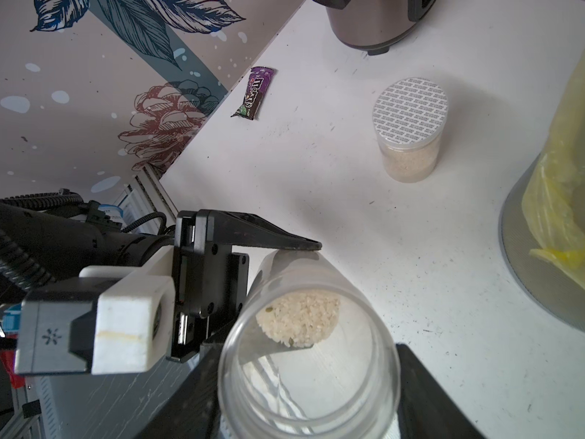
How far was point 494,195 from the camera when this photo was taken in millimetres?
326

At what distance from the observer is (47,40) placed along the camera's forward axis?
43.9 cm

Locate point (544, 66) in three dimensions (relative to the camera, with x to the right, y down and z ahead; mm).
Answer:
(375, -213, 336)

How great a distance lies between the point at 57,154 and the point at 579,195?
31.08 inches

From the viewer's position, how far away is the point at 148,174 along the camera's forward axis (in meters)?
0.651

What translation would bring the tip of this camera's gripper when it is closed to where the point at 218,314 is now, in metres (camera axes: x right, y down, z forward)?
(-0.065, 0.020, 0.105)

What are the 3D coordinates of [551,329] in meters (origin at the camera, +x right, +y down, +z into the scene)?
(0.307, 0.121, 0.271)

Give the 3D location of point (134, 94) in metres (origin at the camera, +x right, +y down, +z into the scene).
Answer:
(-0.341, -0.253, 0.559)

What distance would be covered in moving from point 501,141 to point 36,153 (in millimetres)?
835

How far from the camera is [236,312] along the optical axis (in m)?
0.219

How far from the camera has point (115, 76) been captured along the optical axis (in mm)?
520

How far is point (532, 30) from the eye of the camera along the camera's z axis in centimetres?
35.4

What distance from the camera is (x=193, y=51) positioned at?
573 millimetres

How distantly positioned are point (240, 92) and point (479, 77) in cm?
48.1

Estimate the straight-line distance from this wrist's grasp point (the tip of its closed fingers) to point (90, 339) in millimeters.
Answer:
86

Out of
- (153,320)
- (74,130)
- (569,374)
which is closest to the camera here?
(153,320)

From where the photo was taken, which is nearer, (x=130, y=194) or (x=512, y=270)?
(x=512, y=270)

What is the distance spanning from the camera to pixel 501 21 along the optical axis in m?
0.376

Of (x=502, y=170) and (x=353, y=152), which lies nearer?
(x=502, y=170)

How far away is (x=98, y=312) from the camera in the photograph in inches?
4.04

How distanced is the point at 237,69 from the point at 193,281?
24.93 inches

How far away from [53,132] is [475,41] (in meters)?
0.797

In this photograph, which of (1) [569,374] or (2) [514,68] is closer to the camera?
(1) [569,374]

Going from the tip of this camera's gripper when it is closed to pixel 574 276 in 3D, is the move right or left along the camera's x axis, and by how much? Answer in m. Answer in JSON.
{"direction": "right", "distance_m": 0.183}

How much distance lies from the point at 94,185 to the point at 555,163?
807mm

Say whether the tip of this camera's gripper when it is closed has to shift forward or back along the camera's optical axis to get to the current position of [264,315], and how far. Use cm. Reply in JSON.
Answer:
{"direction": "forward", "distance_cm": 7.2}

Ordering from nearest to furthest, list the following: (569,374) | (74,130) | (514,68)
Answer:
(569,374) < (514,68) < (74,130)
